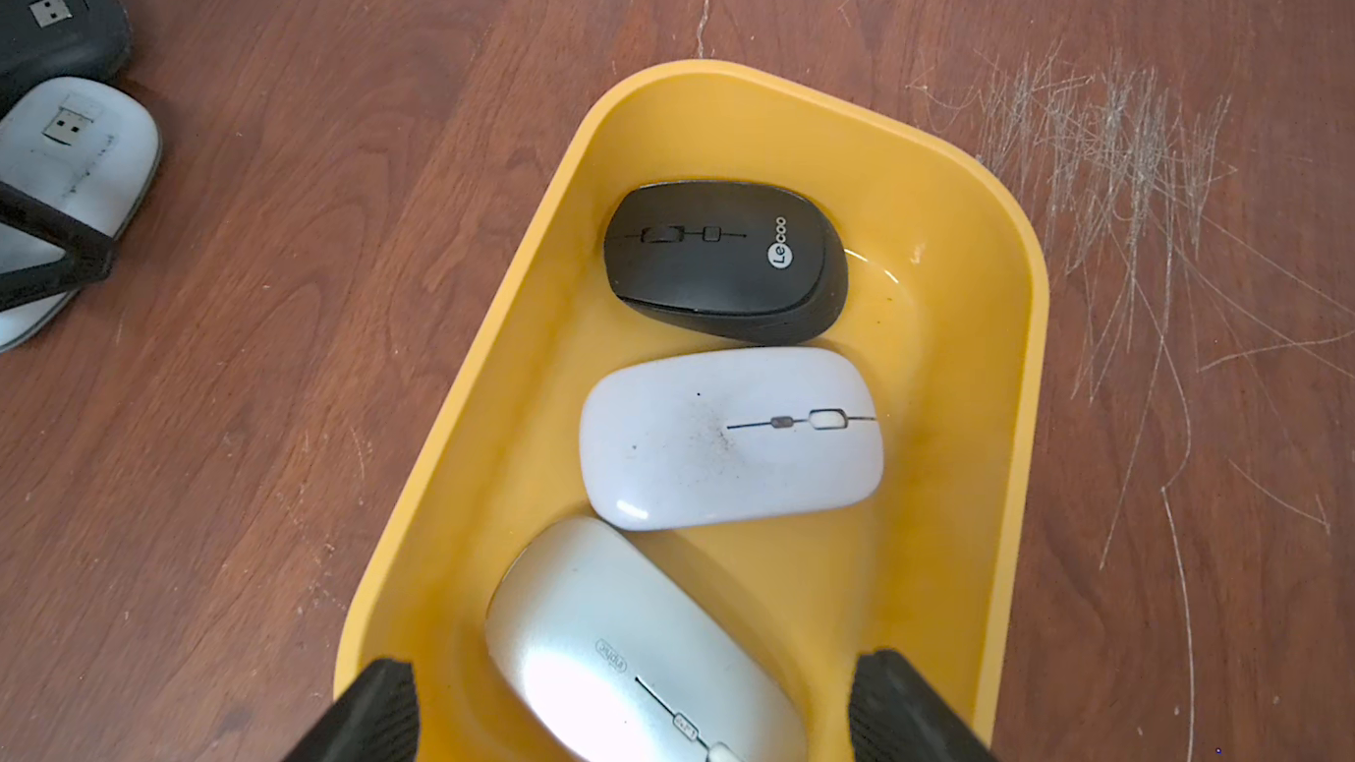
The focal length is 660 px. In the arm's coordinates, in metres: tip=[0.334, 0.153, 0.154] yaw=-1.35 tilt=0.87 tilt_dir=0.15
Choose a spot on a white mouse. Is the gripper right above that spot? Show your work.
White mouse: at (608, 651)
Spot straight below the gripper: (609, 656)
Error right in the picture ~ -0.001 m
Error up in the picture ~ 0.001 m
Picture right, in the arm's axes = (cos(yaw), sin(yaw)) = (cos(-1.35), sin(-1.35)) = (0.219, -0.976)
Picture up, in the arm's axes = (-sin(yaw), cos(yaw)) = (0.976, 0.219)
Move = error right * picture right + error up * picture up = -0.001 * (0.219, -0.976) + 0.001 * (0.976, 0.219) = (0.001, 0.001) m
Target = tip + move = (0.334, 0.153) + (0.001, 0.001) = (0.335, 0.154) m
Distance to move = sqrt(0.001**2 + 0.001**2) = 0.001 m
Lined up (within 0.02 m)? 0.001 < 0.02, so yes
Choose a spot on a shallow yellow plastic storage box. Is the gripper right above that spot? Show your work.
Shallow yellow plastic storage box: at (897, 568)
Spot straight below the gripper: (609, 656)
Error right in the picture ~ 0.102 m
Error up in the picture ~ 0.026 m
Picture right, in the arm's axes = (cos(yaw), sin(yaw)) = (cos(-1.35), sin(-1.35)) = (0.219, -0.976)
Picture up, in the arm's axes = (-sin(yaw), cos(yaw)) = (0.976, 0.219)
Move = error right * picture right + error up * picture up = 0.102 * (0.219, -0.976) + 0.026 * (0.976, 0.219) = (0.048, -0.094) m
Target = tip + move = (0.334, 0.153) + (0.048, -0.094) = (0.382, 0.059) m
Distance to move = sqrt(0.048**2 + (-0.094)**2) = 0.106 m
Lined up (within 0.02 m)? 0.106 >= 0.02, so no
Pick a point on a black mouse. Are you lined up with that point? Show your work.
Black mouse: at (726, 262)
Spot straight below the gripper: (609, 656)
Error right in the picture ~ 0.041 m
Error up in the picture ~ 0.126 m
Picture right, in the arm's axes = (cos(yaw), sin(yaw)) = (cos(-1.35), sin(-1.35)) = (0.219, -0.976)
Picture up, in the arm's axes = (-sin(yaw), cos(yaw)) = (0.976, 0.219)
Move = error right * picture right + error up * picture up = 0.041 * (0.219, -0.976) + 0.126 * (0.976, 0.219) = (0.132, -0.012) m
Target = tip + move = (0.334, 0.153) + (0.132, -0.012) = (0.466, 0.141) m
Distance to move = sqrt(0.132**2 + (-0.012)**2) = 0.133 m
Lined up (within 0.02 m)? 0.133 >= 0.02, so no
